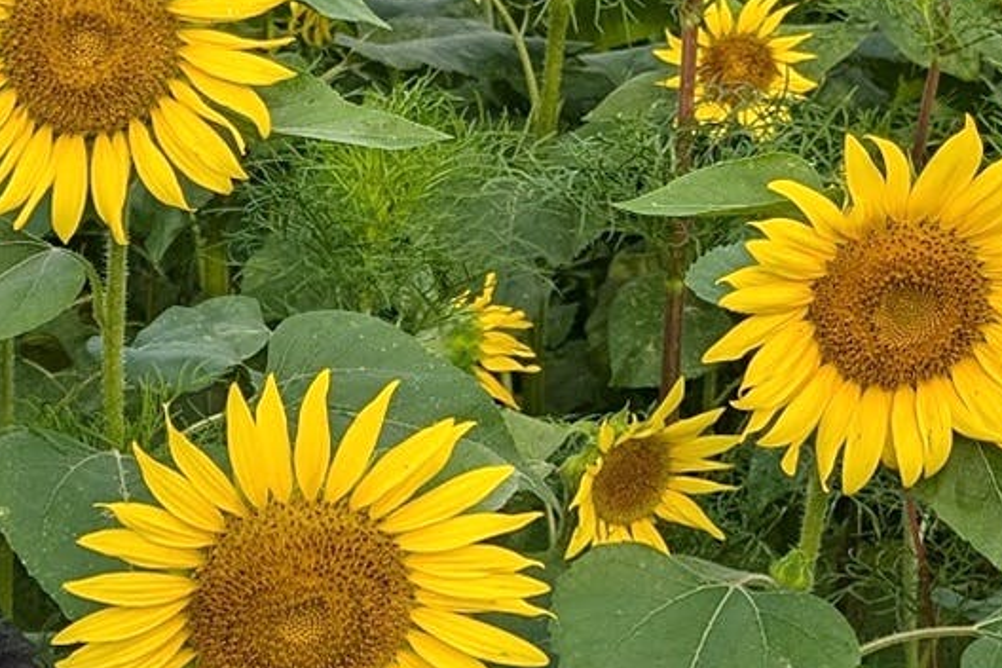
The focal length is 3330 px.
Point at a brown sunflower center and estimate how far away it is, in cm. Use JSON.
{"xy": [300, 608], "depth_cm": 134.8}
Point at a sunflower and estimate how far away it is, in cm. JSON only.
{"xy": [908, 310], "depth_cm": 138.8}
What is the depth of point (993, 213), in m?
1.377
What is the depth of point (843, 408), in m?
1.394
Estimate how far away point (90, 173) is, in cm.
141.5
